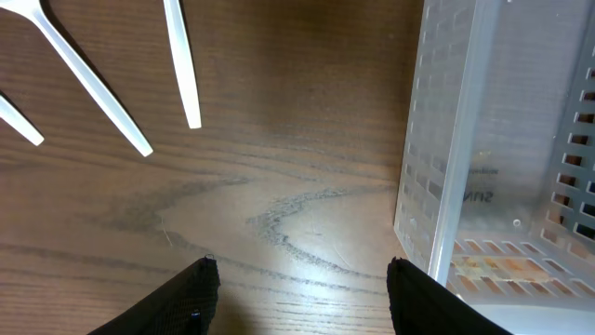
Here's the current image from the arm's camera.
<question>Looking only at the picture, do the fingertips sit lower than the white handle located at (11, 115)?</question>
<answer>Yes</answer>
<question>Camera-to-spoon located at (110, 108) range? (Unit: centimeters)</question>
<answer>Approx. 19.7 cm</answer>
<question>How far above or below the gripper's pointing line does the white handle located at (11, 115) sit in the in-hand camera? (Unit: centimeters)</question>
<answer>Up 1.7 cm</answer>
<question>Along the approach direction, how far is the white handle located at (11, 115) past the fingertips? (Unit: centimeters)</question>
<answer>Approx. 12.0 cm</answer>
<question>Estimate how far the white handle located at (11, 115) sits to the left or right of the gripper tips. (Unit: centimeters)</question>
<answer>Left 18.8 cm</answer>
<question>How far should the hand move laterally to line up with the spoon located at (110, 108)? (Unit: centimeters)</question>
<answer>Left 12.4 cm</answer>
